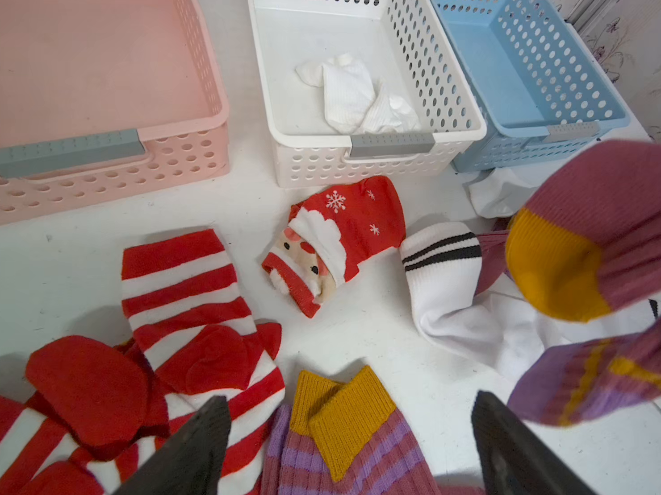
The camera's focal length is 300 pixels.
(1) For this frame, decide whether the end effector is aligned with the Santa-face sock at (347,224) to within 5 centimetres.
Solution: yes
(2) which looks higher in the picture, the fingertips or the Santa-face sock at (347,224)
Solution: the Santa-face sock at (347,224)
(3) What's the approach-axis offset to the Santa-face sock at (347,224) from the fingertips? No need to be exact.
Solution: approximately 21 centimetres
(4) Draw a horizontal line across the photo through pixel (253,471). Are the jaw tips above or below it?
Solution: above
